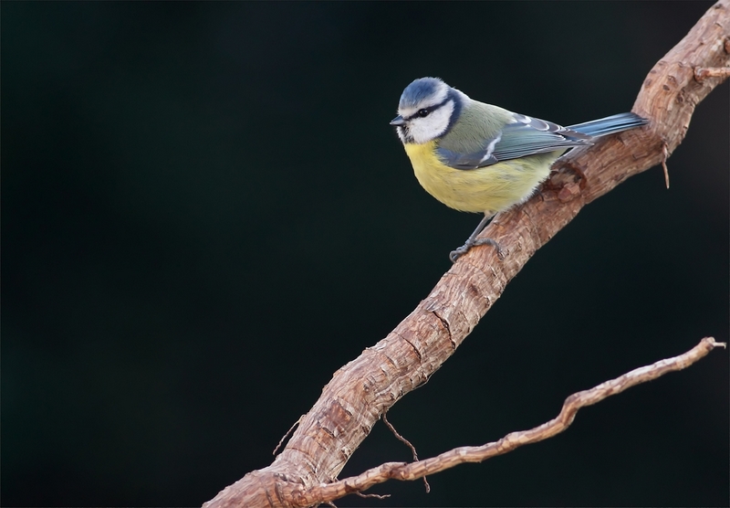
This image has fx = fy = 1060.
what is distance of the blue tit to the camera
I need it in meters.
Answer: Around 0.449 m
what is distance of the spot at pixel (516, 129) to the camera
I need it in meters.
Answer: Around 0.454 m
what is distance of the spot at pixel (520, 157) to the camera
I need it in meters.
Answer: Around 0.441 m
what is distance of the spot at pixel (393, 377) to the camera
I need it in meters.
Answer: Around 0.370 m
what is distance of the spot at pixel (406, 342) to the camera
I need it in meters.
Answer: Around 0.376 m
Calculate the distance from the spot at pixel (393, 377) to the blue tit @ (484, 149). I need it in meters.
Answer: Around 0.124 m
